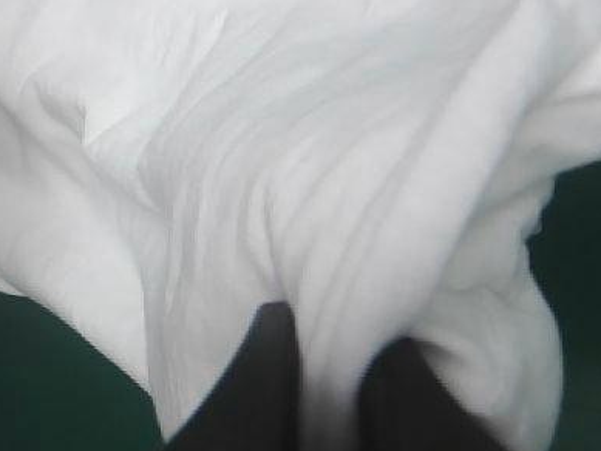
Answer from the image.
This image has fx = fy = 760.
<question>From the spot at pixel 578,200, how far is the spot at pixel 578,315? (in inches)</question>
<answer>1.2</answer>
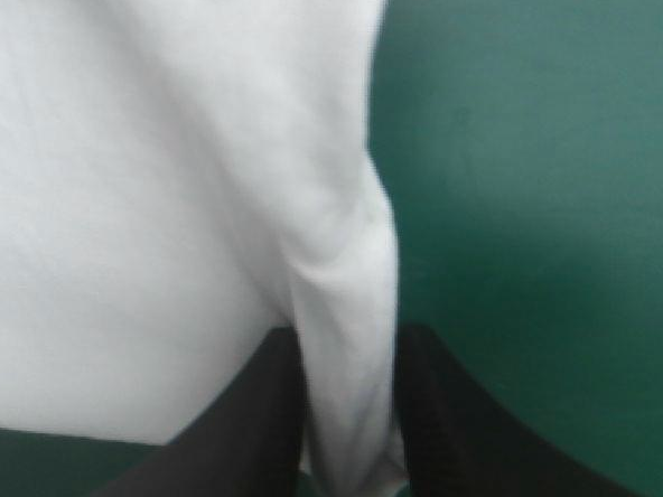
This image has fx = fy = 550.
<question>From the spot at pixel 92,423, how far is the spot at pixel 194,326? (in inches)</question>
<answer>1.4</answer>
